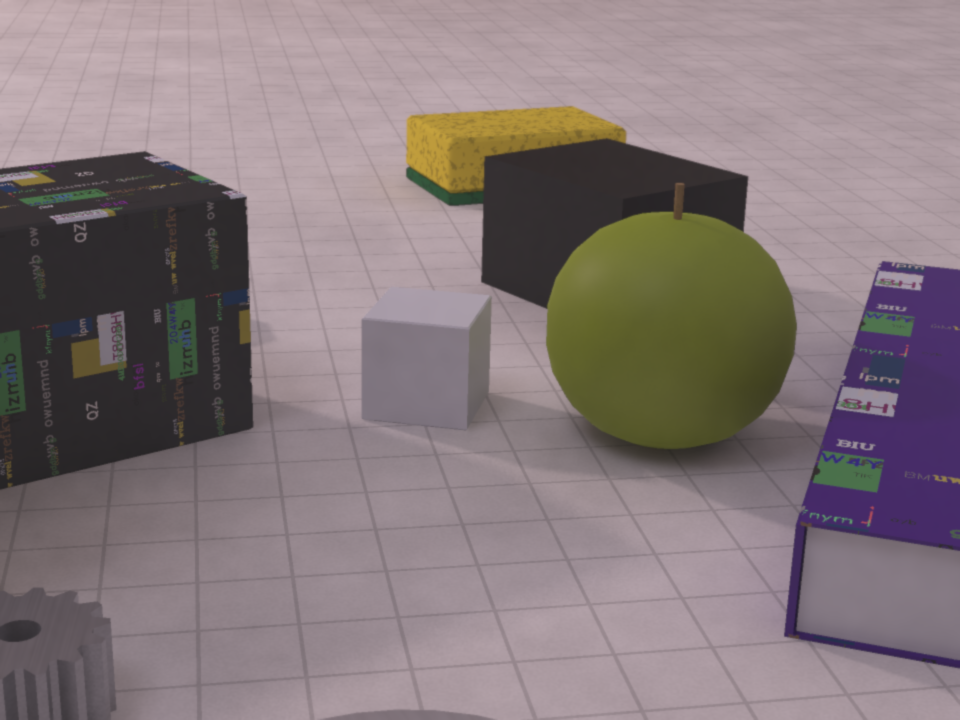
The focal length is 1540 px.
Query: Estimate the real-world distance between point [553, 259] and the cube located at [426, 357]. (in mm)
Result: 122 mm
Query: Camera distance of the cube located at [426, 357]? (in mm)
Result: 458 mm
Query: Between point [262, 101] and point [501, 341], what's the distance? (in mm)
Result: 452 mm
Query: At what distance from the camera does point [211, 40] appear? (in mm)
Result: 1162 mm
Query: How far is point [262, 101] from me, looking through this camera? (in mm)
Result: 942 mm
